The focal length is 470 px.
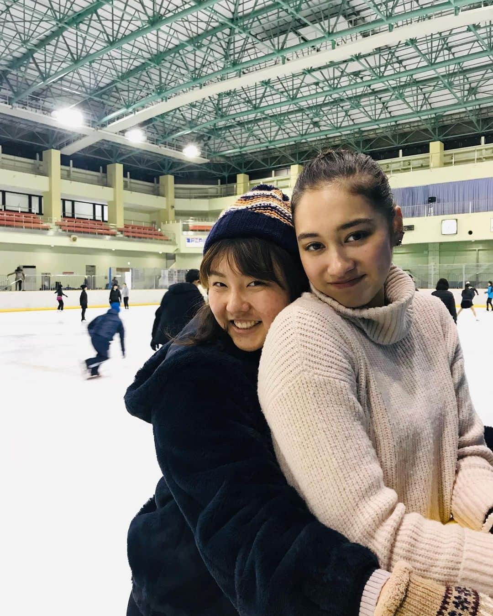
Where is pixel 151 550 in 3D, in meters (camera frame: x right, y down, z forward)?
(-0.22, 0.55, 1.08)

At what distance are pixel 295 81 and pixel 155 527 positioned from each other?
23.5m

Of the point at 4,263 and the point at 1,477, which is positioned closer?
the point at 1,477

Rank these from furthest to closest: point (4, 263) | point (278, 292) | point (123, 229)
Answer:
point (123, 229) → point (4, 263) → point (278, 292)

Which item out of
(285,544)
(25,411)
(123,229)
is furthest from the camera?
(123,229)

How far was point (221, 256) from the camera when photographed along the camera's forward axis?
1.20m

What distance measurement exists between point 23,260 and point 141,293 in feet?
21.6

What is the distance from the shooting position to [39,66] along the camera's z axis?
19.6 metres

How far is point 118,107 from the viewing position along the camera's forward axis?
24453mm

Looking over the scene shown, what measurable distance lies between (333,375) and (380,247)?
0.35 meters

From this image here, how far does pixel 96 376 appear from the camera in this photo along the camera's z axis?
20.8ft

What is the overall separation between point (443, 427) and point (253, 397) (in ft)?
1.52

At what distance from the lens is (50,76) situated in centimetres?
1839

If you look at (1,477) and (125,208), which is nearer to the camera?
(1,477)

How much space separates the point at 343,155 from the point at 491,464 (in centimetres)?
86

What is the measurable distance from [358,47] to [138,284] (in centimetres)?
1477

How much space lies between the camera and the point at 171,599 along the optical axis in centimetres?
105

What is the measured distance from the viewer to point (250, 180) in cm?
3428

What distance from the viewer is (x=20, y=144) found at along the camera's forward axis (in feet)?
88.2

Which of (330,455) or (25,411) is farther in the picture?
(25,411)

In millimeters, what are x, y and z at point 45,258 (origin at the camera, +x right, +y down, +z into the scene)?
(-10924, -2709, 25781)

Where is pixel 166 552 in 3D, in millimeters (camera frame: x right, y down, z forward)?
(-178, 542, 1052)

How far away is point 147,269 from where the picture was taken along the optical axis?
24.5m
